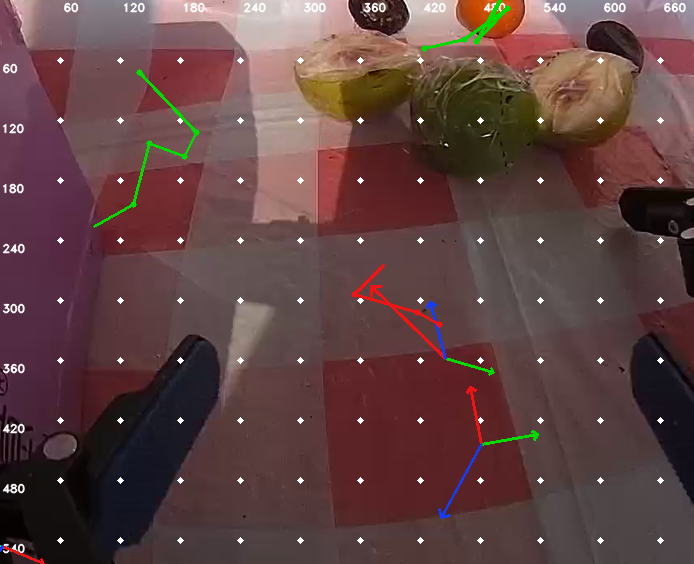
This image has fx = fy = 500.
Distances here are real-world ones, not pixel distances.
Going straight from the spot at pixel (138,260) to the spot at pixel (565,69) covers 0.211m.
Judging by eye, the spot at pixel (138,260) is 0.200m from the camera.
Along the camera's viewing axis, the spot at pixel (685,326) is 0.154m out.
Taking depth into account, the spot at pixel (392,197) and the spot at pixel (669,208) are 0.112m apart.
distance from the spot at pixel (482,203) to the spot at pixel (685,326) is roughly 0.096m
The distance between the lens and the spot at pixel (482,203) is 0.202m.
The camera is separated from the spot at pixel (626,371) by 0.148m.
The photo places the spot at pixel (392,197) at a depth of 0.209m.
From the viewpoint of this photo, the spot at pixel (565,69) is 0.205m away.
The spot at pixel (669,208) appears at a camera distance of 0.152m.
